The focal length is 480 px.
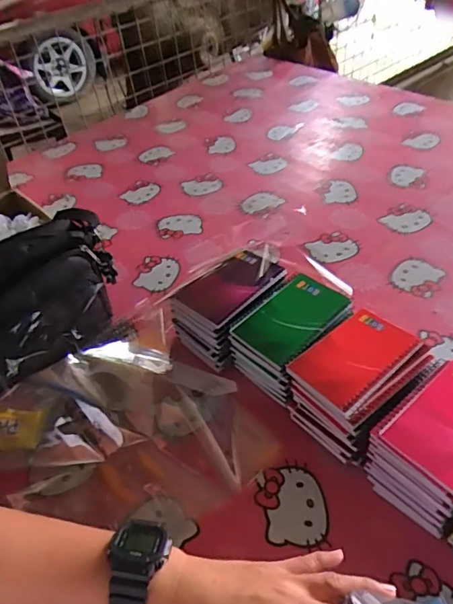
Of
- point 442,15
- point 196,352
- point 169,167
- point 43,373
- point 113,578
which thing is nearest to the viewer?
point 113,578

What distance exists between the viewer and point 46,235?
0.606 m

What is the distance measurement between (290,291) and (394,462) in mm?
236

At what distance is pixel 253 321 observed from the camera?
1.885 feet

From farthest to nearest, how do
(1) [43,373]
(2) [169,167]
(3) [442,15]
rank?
1. (3) [442,15]
2. (2) [169,167]
3. (1) [43,373]

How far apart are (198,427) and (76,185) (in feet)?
2.099

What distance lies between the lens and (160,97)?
4.337 feet

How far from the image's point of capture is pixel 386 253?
0.767 meters

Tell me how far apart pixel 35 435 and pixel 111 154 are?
28.79 inches

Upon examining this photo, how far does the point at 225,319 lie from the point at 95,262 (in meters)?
0.207

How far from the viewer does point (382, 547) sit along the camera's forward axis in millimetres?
473

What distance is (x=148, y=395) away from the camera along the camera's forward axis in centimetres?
60.6

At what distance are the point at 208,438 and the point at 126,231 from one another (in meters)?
0.450

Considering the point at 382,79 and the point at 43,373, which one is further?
the point at 382,79

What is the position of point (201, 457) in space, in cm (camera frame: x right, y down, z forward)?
(-2.8, 17.9, 55.2)

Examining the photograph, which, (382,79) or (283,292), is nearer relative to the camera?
(283,292)

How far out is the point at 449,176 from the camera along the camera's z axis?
0.906 meters

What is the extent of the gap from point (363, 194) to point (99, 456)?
2.125 ft

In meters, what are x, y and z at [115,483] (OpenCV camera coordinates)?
(-0.126, 0.205, 0.540)

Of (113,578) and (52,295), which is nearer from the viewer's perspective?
(113,578)

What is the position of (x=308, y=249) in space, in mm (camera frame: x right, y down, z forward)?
(136, -87, 789)

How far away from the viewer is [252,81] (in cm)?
136.1

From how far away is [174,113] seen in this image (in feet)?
4.121
